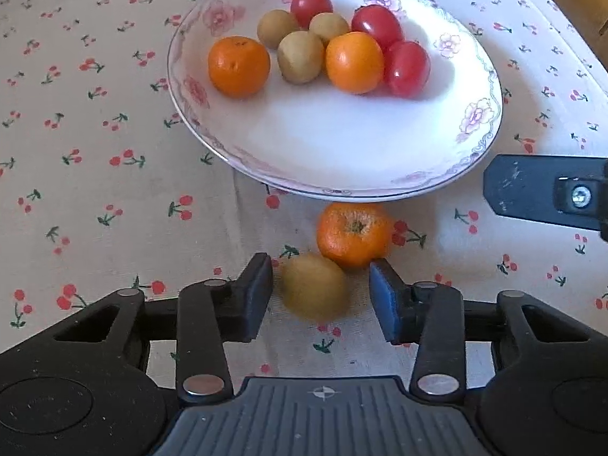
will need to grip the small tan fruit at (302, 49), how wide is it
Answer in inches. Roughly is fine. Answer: 1in
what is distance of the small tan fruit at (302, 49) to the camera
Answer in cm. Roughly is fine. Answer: 21cm
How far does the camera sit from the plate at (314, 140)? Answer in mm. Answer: 209mm
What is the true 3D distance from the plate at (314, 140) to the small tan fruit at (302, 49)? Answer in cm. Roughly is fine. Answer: 5cm
